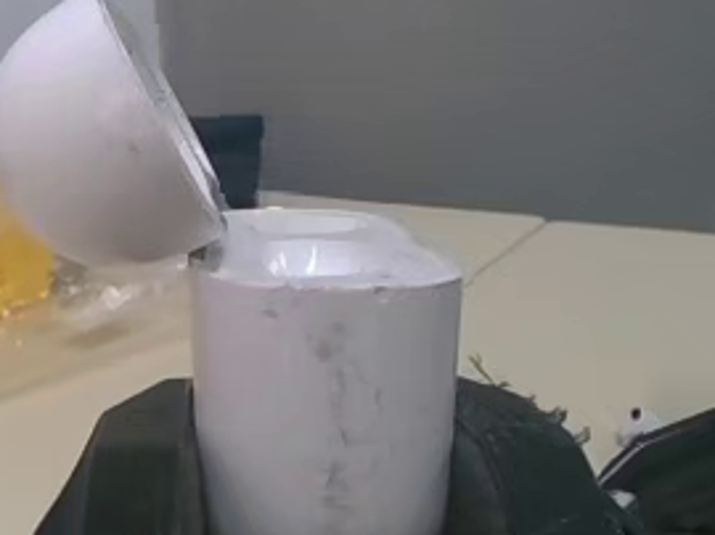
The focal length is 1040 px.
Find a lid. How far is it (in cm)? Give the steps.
Position in the image: (101, 125)
Edges: (24, 35), (159, 260)
Size in pixels = √((159 − 24)² + (260 − 35)²) = 262 px
Actual size ≈ 2.0 cm
Depth = focal length × actual size / size in pixels = 1040 × 2.0 / 262 = 7.9 cm
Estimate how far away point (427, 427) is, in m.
0.08
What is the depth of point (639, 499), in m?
0.29
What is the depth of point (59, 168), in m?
0.08
